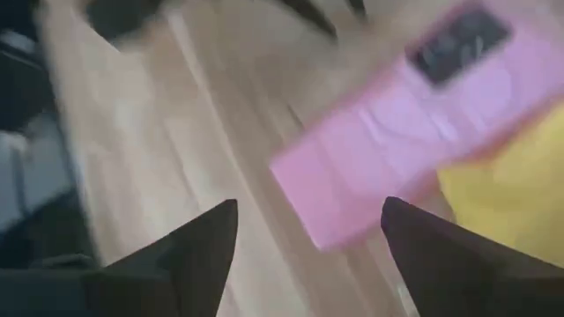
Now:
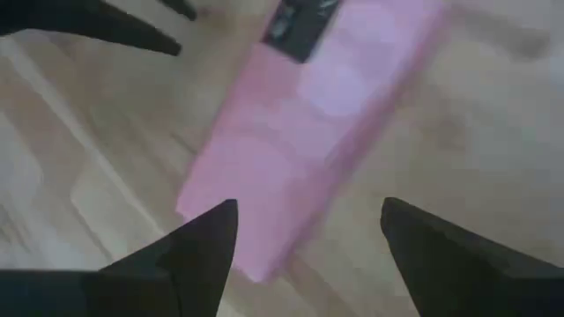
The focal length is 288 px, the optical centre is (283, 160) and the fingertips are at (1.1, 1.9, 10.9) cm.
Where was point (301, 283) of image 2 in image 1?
[357, 263]
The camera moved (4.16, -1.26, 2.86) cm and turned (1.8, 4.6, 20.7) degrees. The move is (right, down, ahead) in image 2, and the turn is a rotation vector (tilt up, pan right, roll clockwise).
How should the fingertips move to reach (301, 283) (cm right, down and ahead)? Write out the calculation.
In image 1: (357, 263)
Lens distortion: small
Without the rotation = (357, 263) rotated by (-1.8, -4.6, -20.7) degrees = (366, 242)
Disparity in x = 366 - 301 = 65 px
Pixels from centre = 366 - 283 = 83 px
Depth = (focal length * move right - pixels from centre * move ahead) / disparity = (288 * 4.16 - 83 * 2.86) / 65 = (1198.08 - 237.38) / 65 = 960.7 / 65 = 14.8 cm
Right of the camera = (x - centre x) * depth / focal length = (301 - 283) * 14.8 / 288 = 0.9 cm
Down from the camera = (y - centre y) * depth / focal length = (283 - 160) * 14.8 / 288 = 6.3 cm
Offset = (right, down, depth) - fingertips = (0.9, 6.3, 14.8) - (1.1, 1.9, 10.9) = (-0.2, 4.4, 3.9) cm
Would closing now pinch that exact spot? no
